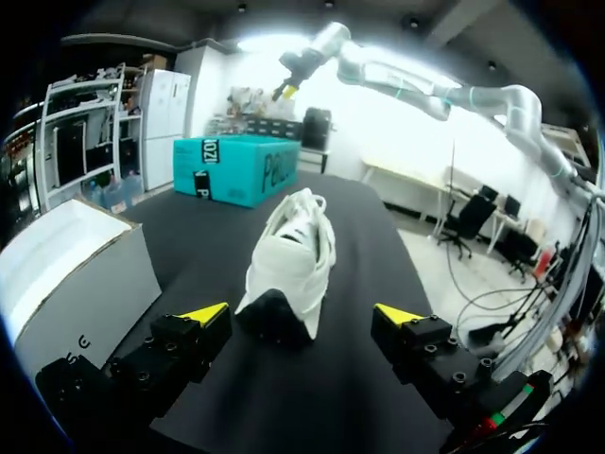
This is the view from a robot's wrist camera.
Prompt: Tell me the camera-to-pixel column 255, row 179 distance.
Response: Pixel column 255, row 179 has a depth from the camera of 45.5 cm.

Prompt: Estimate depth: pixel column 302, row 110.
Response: The camera is separated from pixel column 302, row 110 by 275.0 cm.

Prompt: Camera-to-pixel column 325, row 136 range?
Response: Seen from the camera, pixel column 325, row 136 lies at a depth of 256.4 cm.

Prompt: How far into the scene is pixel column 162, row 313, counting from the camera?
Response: Pixel column 162, row 313 has a depth from the camera of 18.0 cm.

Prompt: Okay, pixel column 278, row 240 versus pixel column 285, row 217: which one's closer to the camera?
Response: Between pixel column 278, row 240 and pixel column 285, row 217, the one that comes first in depth is pixel column 278, row 240.

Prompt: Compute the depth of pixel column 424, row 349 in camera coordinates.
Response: Pixel column 424, row 349 lies at roughly 5.6 cm from the camera.

